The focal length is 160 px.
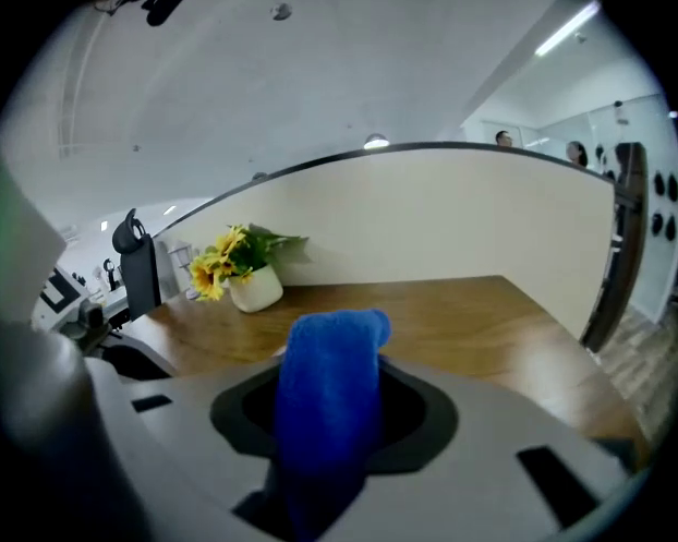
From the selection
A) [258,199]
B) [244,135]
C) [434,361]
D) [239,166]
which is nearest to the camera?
[434,361]

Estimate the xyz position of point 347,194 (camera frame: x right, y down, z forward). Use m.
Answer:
(0.016, -0.149, 0.304)

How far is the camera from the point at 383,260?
330mm

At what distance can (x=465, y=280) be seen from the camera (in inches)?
11.21

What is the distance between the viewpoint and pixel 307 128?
10.421 ft

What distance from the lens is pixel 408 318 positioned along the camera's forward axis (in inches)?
8.80

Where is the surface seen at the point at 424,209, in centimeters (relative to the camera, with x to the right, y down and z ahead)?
(16.1, -11.5, 27.8)

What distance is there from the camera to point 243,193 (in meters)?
0.352

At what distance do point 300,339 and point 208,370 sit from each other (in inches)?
8.57

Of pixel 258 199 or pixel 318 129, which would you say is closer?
pixel 258 199

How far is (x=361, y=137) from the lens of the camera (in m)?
3.865

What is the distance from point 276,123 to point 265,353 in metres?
4.436

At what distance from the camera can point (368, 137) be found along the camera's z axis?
2.794m

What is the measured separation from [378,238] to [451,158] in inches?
8.29

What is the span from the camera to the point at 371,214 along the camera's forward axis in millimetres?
306

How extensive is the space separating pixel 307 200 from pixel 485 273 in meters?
0.408

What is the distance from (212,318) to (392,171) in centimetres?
47.9

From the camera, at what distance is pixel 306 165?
30.7cm

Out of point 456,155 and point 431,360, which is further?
point 456,155

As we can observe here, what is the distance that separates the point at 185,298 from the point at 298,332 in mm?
631

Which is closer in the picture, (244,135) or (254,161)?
(244,135)

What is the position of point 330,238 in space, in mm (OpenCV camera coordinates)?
(-17, -69, 341)

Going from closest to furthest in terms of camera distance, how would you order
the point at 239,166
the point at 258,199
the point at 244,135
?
the point at 258,199 < the point at 244,135 < the point at 239,166
